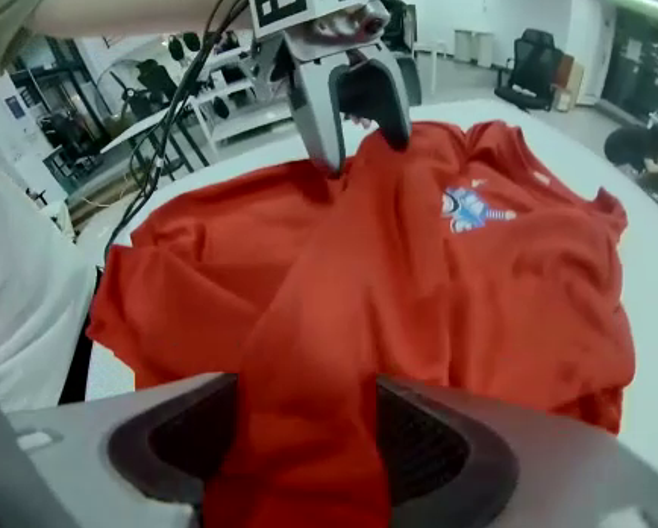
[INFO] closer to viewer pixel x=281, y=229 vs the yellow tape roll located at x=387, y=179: can't see any yellow tape roll
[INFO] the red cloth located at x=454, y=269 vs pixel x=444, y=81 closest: the red cloth located at x=454, y=269
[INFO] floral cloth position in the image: not in this picture
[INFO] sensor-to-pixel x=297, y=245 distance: 7.6 inches
